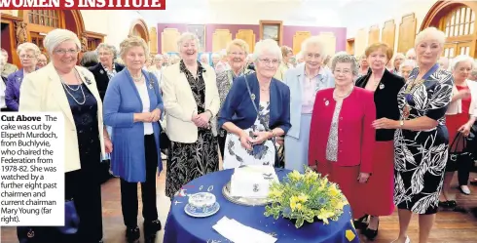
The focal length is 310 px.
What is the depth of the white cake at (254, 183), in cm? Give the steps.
Opposite edges: (230, 181), (278, 181)
True span ≈ 24.4 cm
Span in the image = 278 - 230 = 48 px
Distance = focal length * true span / span in the image = 310 * 24.4 / 48 = 157.6 cm
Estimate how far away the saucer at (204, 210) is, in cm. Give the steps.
Opposite edges: (183, 210), (220, 208)
True span ≈ 16.7 cm
Span in the image = sqrt((220 - 183)^2 + (210 - 208)^2) = 37 px
Distance = focal length * true span / span in the image = 310 * 16.7 / 37 = 139.9 cm
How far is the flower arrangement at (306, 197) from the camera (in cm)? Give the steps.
Opposite edges: (267, 204), (348, 203)
True span ≈ 34.7 cm
Span in the image = sqrt((348 - 267)^2 + (204 - 203)^2) = 81 px
Distance = focal length * true span / span in the image = 310 * 34.7 / 81 = 132.8 cm
